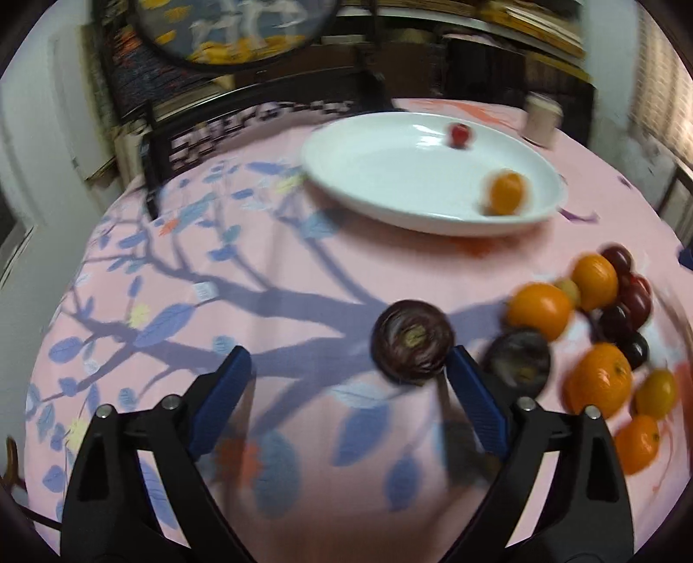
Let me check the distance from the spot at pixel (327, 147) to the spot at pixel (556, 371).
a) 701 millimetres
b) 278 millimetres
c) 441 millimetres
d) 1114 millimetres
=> b
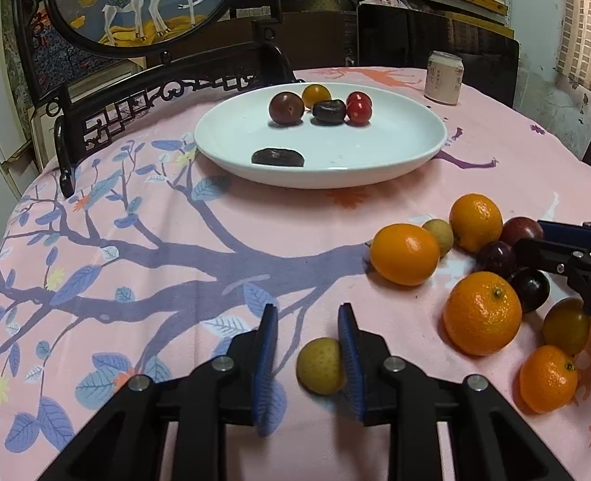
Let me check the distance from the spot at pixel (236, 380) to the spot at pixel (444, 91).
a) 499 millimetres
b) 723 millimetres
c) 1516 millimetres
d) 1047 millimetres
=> a
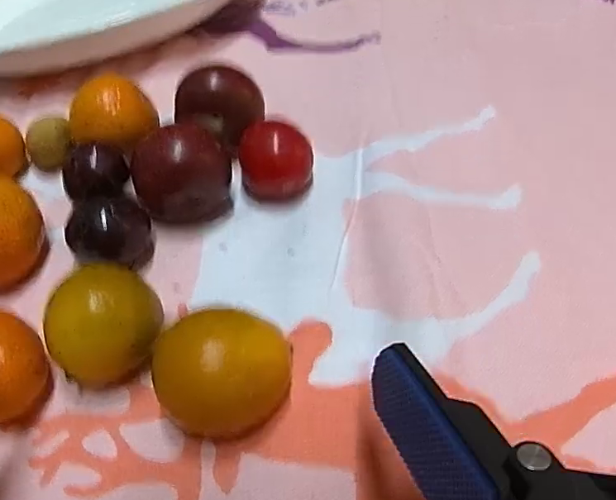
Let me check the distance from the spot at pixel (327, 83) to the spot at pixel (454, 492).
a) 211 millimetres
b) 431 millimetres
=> a
